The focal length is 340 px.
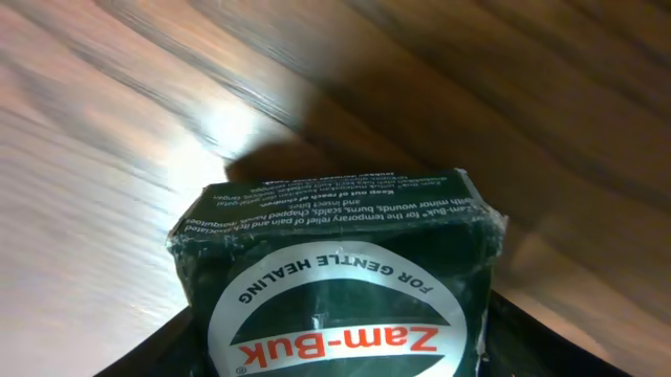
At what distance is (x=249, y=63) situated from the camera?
79 mm

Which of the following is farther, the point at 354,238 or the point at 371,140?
the point at 371,140

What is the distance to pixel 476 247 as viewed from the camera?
61 mm

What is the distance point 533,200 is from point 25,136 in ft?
0.455

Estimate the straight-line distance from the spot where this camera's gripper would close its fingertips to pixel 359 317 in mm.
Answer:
33

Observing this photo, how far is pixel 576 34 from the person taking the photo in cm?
6.8

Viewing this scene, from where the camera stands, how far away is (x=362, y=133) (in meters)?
0.083

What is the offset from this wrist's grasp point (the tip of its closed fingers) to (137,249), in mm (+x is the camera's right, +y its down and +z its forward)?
(-62, -15, 13)

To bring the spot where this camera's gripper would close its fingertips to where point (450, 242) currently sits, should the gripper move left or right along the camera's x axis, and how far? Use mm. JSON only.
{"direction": "right", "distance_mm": 21}

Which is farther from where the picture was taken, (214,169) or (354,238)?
(214,169)

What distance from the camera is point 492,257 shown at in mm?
63

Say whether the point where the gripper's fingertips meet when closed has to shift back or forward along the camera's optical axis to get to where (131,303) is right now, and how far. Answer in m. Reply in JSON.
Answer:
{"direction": "forward", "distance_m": 0.024}

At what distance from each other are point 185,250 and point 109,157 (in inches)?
2.04

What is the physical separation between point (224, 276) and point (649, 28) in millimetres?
95

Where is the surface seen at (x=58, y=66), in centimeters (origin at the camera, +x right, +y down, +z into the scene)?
(-7.0, -3.1, 8.6)

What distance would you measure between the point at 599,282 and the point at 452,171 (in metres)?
0.056

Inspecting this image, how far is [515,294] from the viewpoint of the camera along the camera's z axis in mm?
96

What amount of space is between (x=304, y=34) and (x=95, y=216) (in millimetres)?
85

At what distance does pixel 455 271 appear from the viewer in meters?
0.062

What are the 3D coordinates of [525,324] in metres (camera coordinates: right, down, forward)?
(0.037, 0.026, 0.065)

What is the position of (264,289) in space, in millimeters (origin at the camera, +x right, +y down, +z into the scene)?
(-13, 19, 63)

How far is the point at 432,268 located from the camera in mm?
62

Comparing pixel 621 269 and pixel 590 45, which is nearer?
pixel 590 45

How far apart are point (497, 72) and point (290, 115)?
4.8cm

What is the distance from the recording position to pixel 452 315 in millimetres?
65
